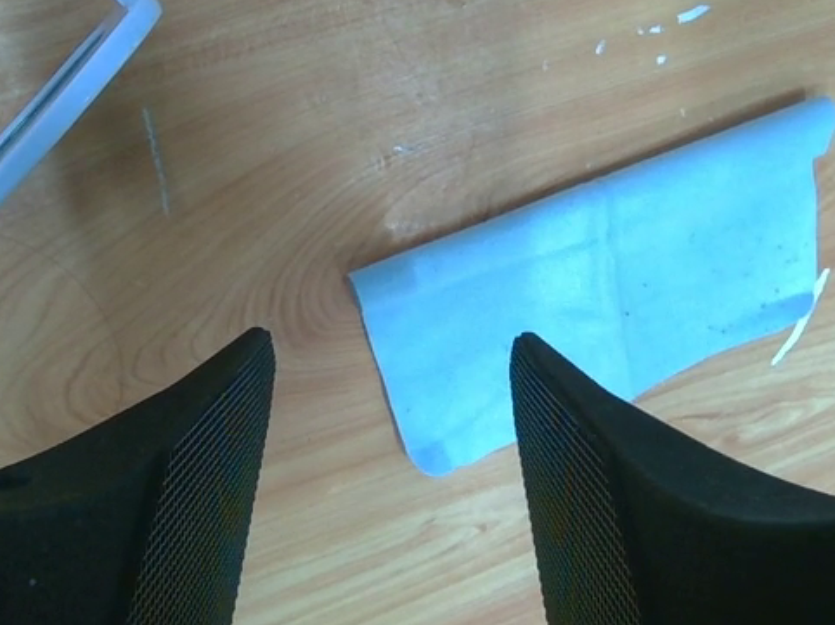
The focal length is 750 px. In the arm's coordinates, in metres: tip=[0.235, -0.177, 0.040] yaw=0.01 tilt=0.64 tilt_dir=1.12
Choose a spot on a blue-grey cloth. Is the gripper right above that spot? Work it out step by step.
Blue-grey cloth: pixel (650, 267)
Going straight down, the gripper lands at: (348, 286)
Error right in the image: about 0.085 m
Error up in the image: about -0.003 m
Image right, in the arm's axes = (cos(yaw), sin(yaw)) = (cos(0.01), sin(0.01)) = (1.000, 0.010)
Image up, in the arm's axes = (-sin(yaw), cos(yaw)) = (-0.010, 1.000)
Move = error right * image right + error up * image up = 0.085 * (1.000, 0.010) + (-0.003) * (-0.010, 1.000) = (0.085, -0.002) m
Goal = tip + move = (0.235, -0.177) + (0.085, -0.002) = (0.320, -0.179) m
Length of the move = sqrt(0.085^2 + (-0.002)^2) = 0.085 m
Lined up (within 0.02 m)? 0.085 >= 0.02, so no
